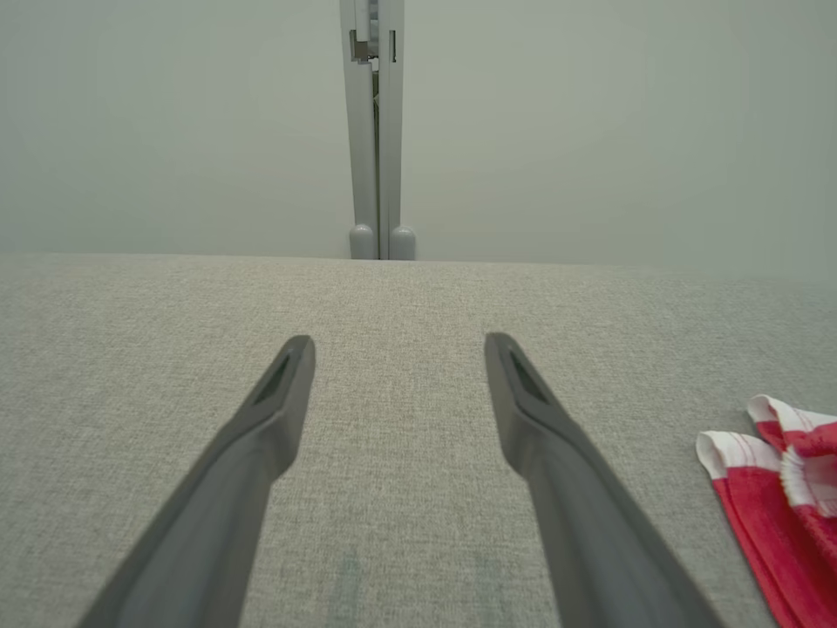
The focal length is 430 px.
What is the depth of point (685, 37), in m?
0.491
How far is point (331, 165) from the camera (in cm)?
63.5
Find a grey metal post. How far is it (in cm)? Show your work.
Position in the image: (373, 131)
Edge pixels: (348, 131), (402, 129)
Size in the image = √((402 − 348)² + (131 − 129)²) = 54 px
True size ≈ 7.6 cm
Depth = focal length × true size / size in the image = 430 × 7.6 / 54 = 60.5 cm
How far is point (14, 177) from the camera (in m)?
0.687
